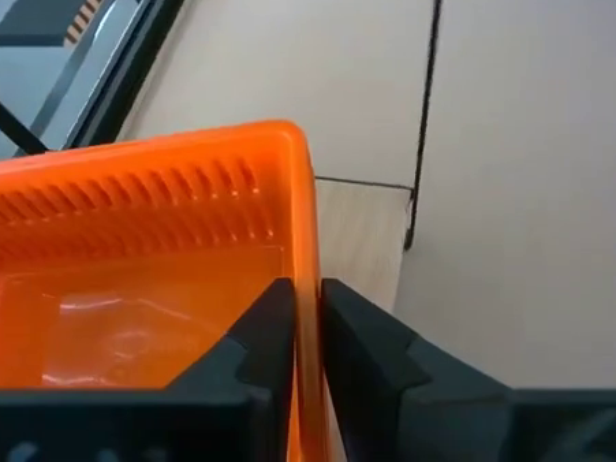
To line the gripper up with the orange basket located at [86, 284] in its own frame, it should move 3.2 in left and 1.0 in down.
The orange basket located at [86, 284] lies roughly 4.0 in from the fingertips.
